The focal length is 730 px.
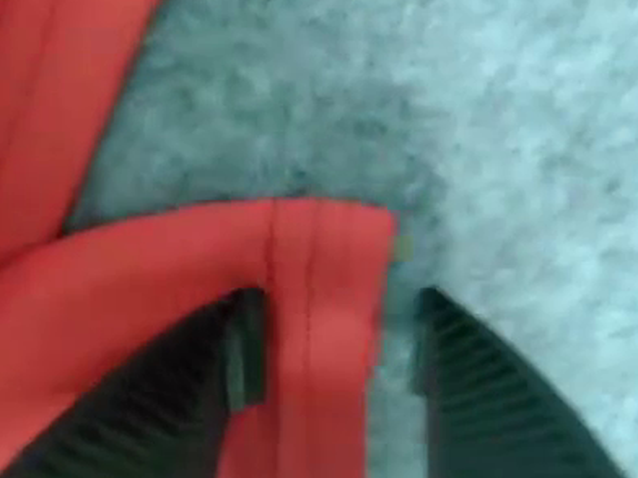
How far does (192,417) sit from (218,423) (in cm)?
1.3

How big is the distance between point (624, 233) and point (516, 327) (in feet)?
0.076

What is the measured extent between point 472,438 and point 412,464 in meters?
0.048

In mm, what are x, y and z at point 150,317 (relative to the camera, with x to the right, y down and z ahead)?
(-28, 13, 122)

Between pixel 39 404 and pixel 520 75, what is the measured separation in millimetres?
91

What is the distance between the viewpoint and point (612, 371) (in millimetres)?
128

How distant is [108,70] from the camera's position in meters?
0.102

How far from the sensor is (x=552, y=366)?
127 millimetres

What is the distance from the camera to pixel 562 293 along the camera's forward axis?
0.119m

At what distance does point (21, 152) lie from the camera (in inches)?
4.29

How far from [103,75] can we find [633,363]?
0.321ft

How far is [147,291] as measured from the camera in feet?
0.394

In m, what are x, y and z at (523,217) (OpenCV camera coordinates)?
(0.031, -0.003, 0.111)

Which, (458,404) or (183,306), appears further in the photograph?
(183,306)

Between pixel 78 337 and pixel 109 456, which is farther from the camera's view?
pixel 78 337

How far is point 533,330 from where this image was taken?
123mm

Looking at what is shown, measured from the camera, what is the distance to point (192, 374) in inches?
4.28

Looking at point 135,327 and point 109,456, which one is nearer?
point 109,456

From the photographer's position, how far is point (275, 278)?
0.395 feet

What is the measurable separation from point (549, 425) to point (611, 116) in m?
0.042

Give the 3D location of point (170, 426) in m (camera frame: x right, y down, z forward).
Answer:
(-0.020, 0.025, 0.098)
